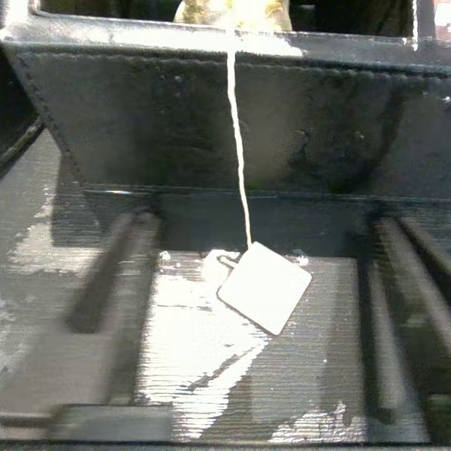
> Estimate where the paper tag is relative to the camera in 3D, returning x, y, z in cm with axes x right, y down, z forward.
(0.9, 1.7, 12.1)
